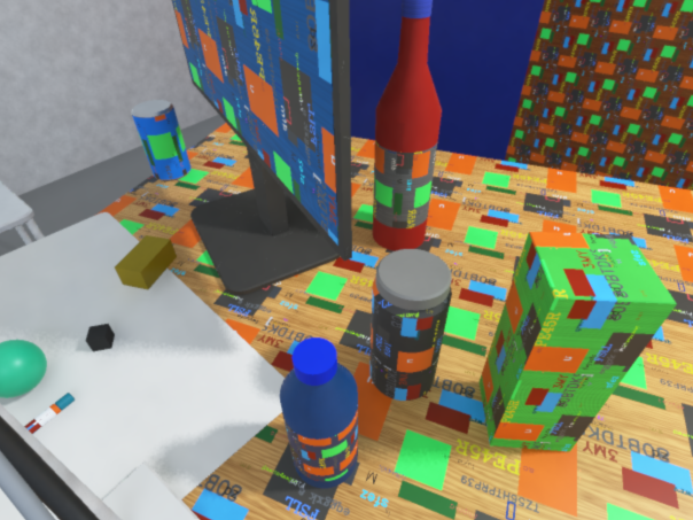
Which is at less depth: the jar at (407, 321) or the block at (146, 262)?
Answer:
the jar
Say the depth of pixel (248, 265). A rough figure will do.
Answer:
22in
how far apart the bottle at (406, 136) and the jar at (407, 321)
A rough figure will do.
Answer:
9in
Work out how far the block at (146, 262) is from pixel (64, 348). A rough figure will do.
Answer:
5in
